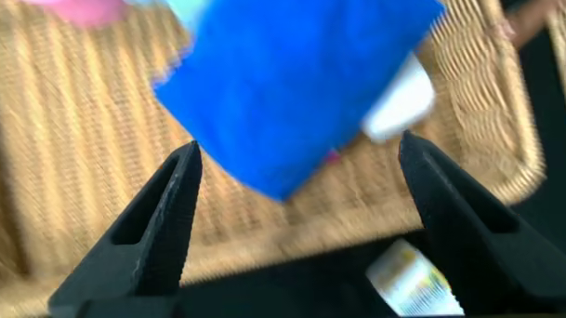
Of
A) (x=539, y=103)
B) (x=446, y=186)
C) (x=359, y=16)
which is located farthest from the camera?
(x=539, y=103)

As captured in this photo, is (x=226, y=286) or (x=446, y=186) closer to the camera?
(x=446, y=186)

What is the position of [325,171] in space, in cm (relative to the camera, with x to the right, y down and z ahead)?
(3.4, 1.0, 23.8)

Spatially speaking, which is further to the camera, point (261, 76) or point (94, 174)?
point (94, 174)

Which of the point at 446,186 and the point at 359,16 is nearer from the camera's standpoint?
the point at 446,186

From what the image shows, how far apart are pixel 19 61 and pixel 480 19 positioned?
1.202 ft

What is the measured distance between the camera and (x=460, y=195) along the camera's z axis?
89mm

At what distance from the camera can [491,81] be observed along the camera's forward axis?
19.3cm

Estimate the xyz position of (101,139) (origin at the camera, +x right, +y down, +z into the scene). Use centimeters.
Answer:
(-15.6, -1.7, 25.3)

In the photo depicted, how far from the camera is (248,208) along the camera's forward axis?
23.8cm

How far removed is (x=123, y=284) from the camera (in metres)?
0.065

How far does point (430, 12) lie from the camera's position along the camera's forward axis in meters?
0.175

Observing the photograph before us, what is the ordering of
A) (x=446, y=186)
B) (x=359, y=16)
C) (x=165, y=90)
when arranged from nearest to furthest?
(x=446, y=186)
(x=359, y=16)
(x=165, y=90)

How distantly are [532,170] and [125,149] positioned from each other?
28.8 centimetres

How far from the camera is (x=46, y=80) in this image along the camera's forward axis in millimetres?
258

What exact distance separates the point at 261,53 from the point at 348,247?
0.538ft

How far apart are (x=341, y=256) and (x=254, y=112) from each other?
0.139 m

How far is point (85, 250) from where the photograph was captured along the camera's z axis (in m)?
0.249

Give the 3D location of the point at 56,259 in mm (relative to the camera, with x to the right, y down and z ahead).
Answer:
(-193, 86, 249)

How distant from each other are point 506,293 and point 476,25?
0.612 feet

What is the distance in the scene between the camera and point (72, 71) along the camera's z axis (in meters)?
0.258

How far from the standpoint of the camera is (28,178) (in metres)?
0.254

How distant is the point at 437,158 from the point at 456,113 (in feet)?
0.510
